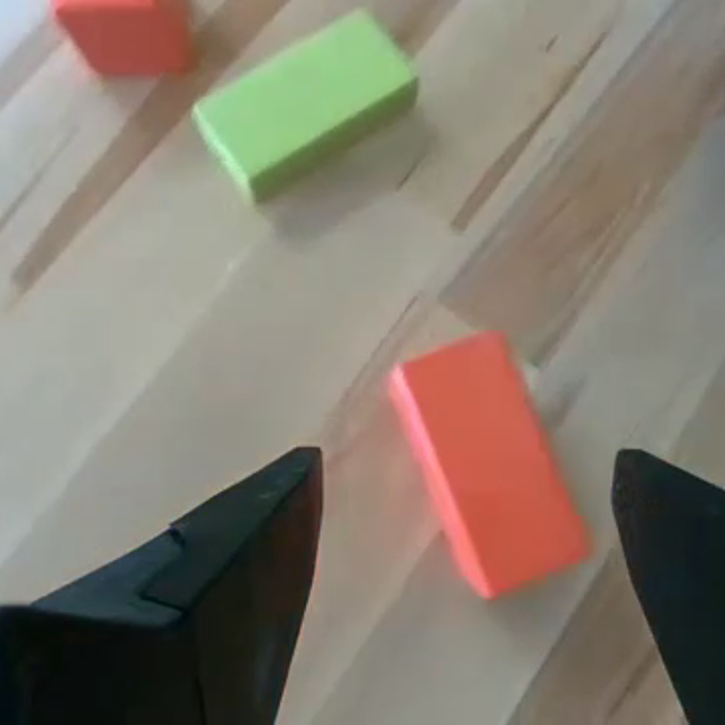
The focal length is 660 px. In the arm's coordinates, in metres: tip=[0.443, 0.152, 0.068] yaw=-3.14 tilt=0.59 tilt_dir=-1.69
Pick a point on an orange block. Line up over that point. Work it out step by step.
Orange block: at (486, 490)
Going straight down, the gripper lands at: (449, 494)
Error right in the picture: about 0.009 m
Error up in the picture: about 0.001 m
Picture right, in the arm's axes = (cos(yaw), sin(yaw)) = (cos(-3.14), sin(-3.14)) = (-1.000, -0.002)
Picture up, in the arm's axes = (-sin(yaw), cos(yaw)) = (0.002, -1.000)
Move = error right * picture right + error up * picture up = 0.009 * (-1.000, -0.002) + 0.001 * (0.002, -1.000) = (-0.009, -0.001) m
New position = tip + move = (0.443, 0.152) + (-0.009, -0.001) = (0.434, 0.151) m
Length of the move = sqrt((-0.009)^2 + (-0.001)^2) = 0.009 m
Lined up already (within 0.02 m)? 0.009 < 0.02, so yes
